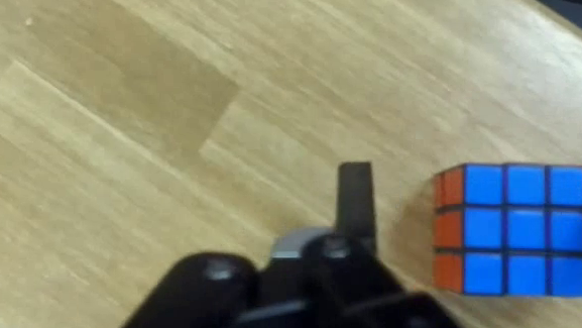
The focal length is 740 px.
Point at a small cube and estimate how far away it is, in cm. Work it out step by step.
Location: (512, 224)
Edges: (512, 164), (512, 295)
Apparent size = 295 - 164 = 131 px
Real size ≈ 2.7 cm
Depth = focal length · real size / apparent size = 740 · 2.7 / 131 = 15.3 cm
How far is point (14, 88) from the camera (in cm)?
19.3
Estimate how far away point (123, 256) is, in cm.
18.8
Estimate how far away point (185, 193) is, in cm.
19.2
